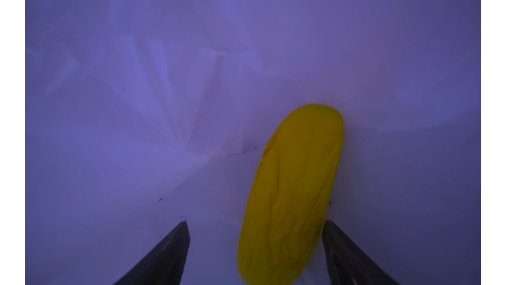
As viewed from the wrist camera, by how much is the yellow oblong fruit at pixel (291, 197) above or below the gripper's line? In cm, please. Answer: up: 1.2
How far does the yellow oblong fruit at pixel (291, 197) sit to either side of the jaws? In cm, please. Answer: right: 2.5
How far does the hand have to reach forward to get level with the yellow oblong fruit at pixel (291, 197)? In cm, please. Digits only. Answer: 1.2
